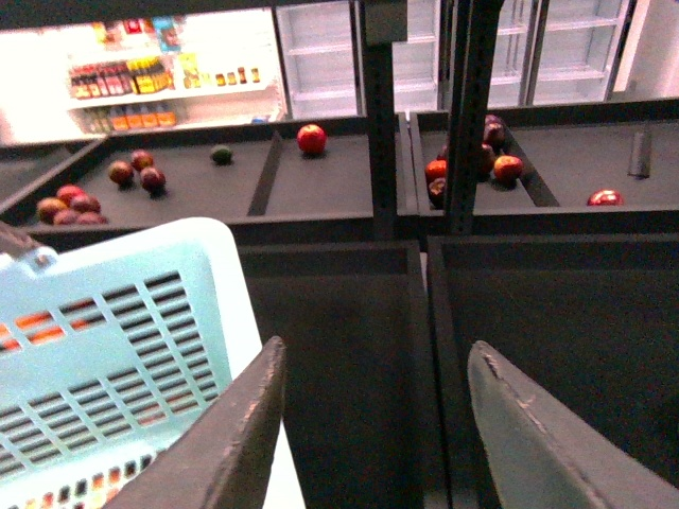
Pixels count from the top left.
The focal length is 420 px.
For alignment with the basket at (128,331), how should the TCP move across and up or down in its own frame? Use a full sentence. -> It's 6.8 inches to the left and 5.5 inches down in the gripper's frame.
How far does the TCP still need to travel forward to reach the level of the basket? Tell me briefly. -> 7.0 inches or so.
